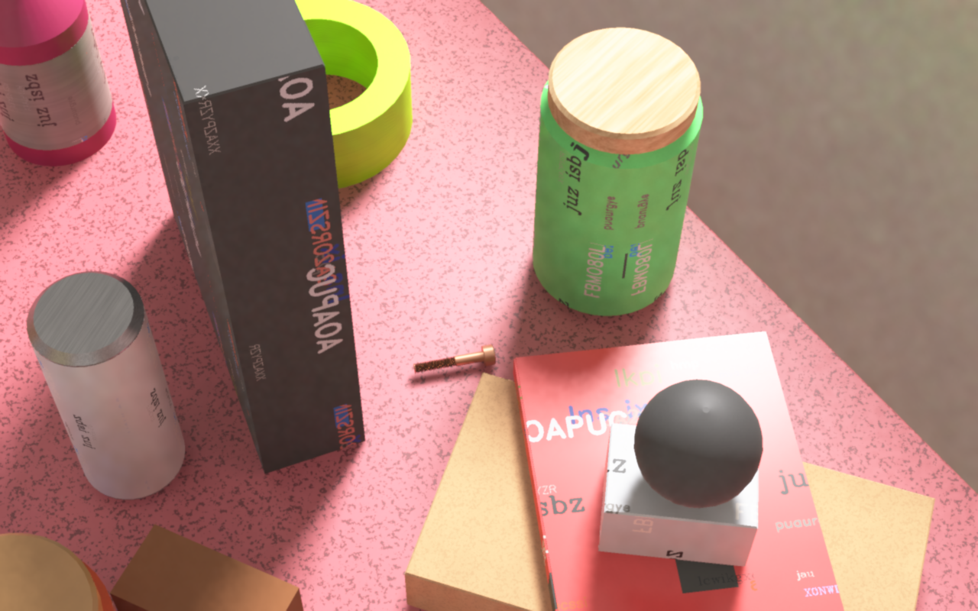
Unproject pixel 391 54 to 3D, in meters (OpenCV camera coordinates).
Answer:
(-0.058, -0.149, 0.921)

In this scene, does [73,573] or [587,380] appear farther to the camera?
[587,380]

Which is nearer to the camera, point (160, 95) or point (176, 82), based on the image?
point (176, 82)

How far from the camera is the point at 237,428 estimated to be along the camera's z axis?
2.716 ft

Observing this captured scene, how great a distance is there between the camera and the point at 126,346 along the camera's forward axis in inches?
27.60

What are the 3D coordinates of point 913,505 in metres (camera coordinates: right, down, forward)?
(0.209, 0.099, 0.764)

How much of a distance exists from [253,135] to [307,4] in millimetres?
357

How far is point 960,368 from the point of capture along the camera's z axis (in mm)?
1149

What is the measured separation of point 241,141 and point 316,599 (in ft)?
0.874

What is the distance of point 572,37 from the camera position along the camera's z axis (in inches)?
55.11

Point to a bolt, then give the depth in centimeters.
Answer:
[459,360], 84.4 centimeters

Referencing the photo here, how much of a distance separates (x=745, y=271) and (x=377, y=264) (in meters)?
0.211

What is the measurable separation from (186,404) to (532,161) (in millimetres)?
256

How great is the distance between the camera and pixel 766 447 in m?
0.765

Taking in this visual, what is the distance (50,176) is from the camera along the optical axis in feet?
3.041

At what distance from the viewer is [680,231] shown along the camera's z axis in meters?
0.843

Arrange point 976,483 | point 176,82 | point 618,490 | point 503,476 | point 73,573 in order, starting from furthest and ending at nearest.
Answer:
point 976,483, point 503,476, point 618,490, point 73,573, point 176,82

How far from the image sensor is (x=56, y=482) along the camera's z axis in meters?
0.808

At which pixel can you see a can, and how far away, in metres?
(108, 383), 0.710 metres
